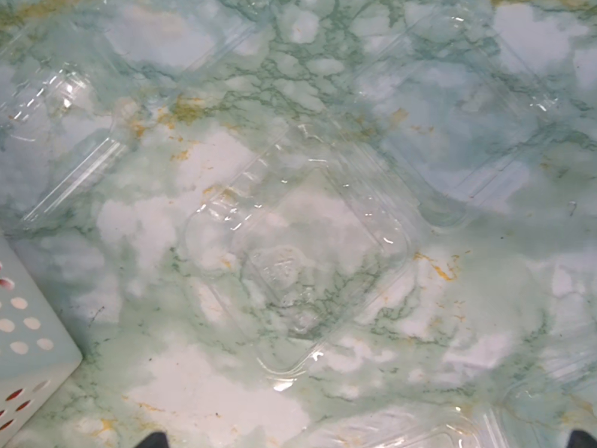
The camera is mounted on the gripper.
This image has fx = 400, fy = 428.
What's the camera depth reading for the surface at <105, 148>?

0.286 m.

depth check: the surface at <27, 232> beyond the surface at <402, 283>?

Yep.

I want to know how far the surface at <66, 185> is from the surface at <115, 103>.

0.060 m.

